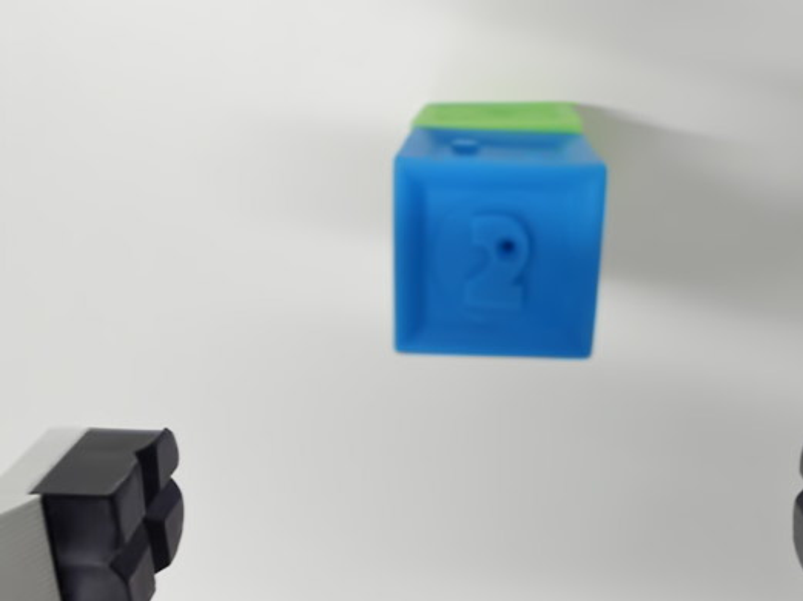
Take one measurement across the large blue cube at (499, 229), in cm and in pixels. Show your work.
Real size ≈ 5.2 cm
Endpoints: (394, 226), (601, 232)
Size in the image = √((601 − 394)² + (232 − 226)²) = 207 px
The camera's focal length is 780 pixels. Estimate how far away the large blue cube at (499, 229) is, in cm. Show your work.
Distance = focal length × real size / size in the image = 780 × 5.2 / 207 = 19.6 cm
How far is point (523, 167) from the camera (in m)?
0.195
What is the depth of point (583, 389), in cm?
32.6
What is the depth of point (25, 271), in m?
0.313
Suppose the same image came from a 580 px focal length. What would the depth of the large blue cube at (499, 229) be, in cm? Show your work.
Distance = focal length × real size / size in the image = 580 × 5.2 / 207 = 14.6 cm
